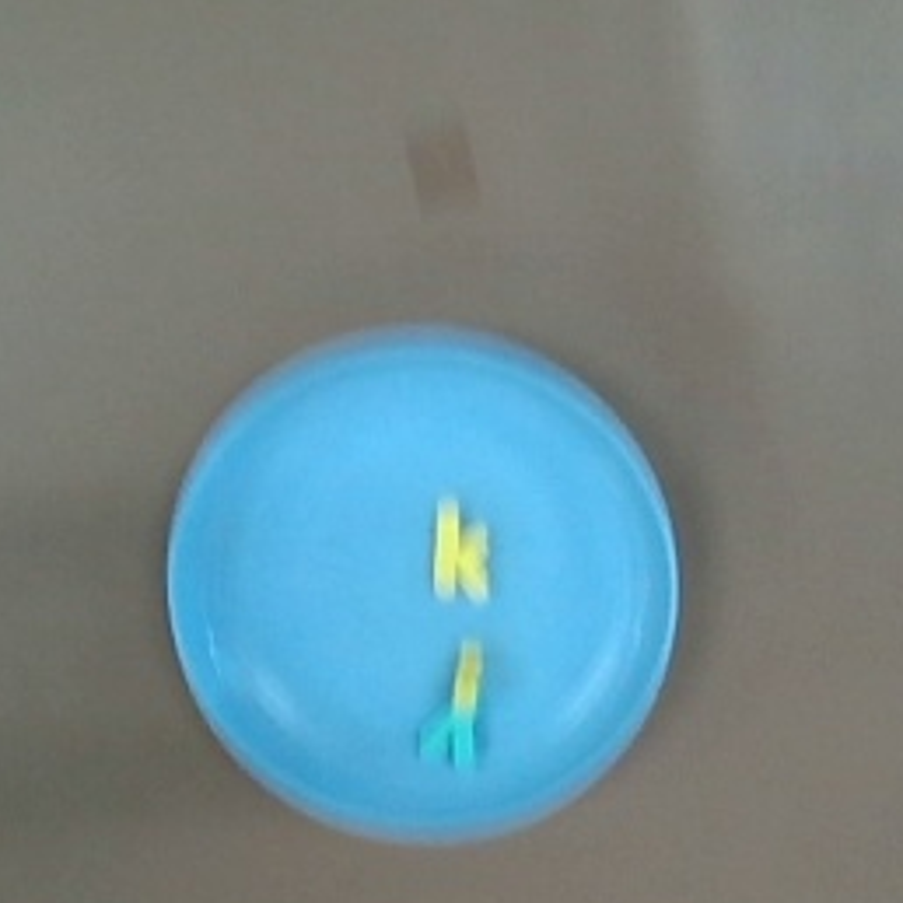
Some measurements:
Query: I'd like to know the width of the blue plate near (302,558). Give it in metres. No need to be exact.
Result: 0.20 m, roughly.
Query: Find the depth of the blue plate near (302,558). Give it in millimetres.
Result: Close to 544 mm.
